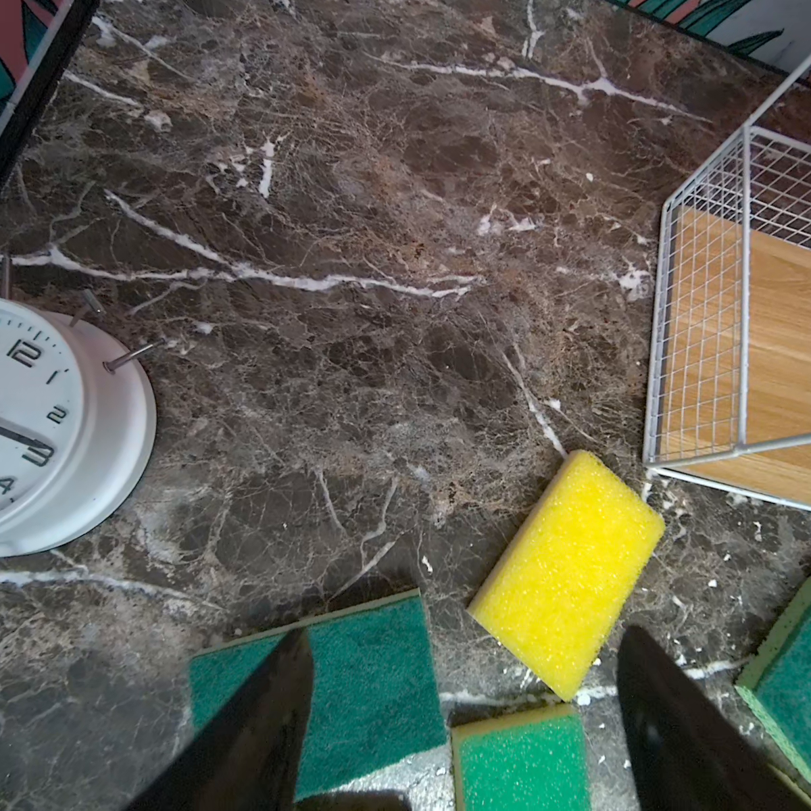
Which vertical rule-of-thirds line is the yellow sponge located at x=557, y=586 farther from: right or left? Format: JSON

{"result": "left"}

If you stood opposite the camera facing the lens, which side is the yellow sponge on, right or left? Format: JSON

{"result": "left"}

